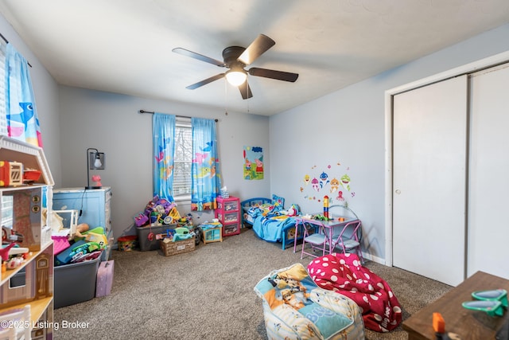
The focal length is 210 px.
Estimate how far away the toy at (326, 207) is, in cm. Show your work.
Opposite edges: (326, 195), (326, 218)
Real span ≈ 33.6 cm
Span in the image = 218 - 195 = 23 px
Distance from the camera = focal length · real span / span in the image = 210 · 33.6 / 23 = 306.8 cm
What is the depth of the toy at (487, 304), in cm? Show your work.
Opposite edges: (461, 303), (507, 306)
Real span ≈ 22.8 cm
Span in the image = √((507 - 461)² + (306 - 303)²) = 46 px
Distance from the camera = focal length · real span / span in the image = 210 · 22.8 / 46 = 104.1 cm
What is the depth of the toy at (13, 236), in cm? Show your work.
Opposite edges: (2, 236), (22, 237)
Real span ≈ 10.5 cm
Span in the image = √((22 - 2)² + (237 - 236)²) = 20 px
Distance from the camera = focal length · real span / span in the image = 210 · 10.5 / 20 = 110.2 cm
